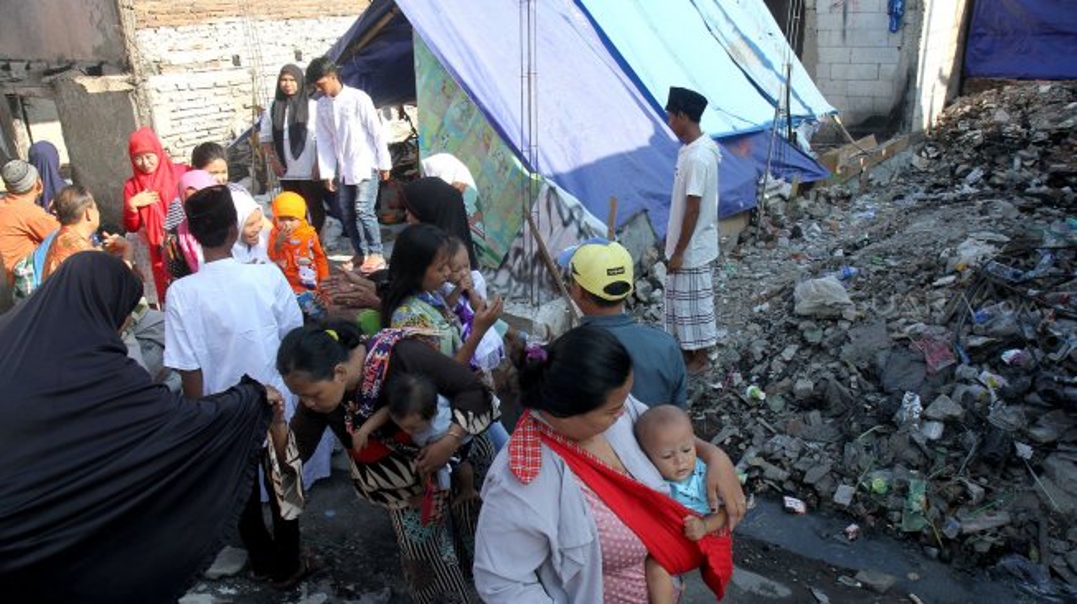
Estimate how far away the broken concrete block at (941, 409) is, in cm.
405.9
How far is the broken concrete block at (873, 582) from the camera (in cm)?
338.7
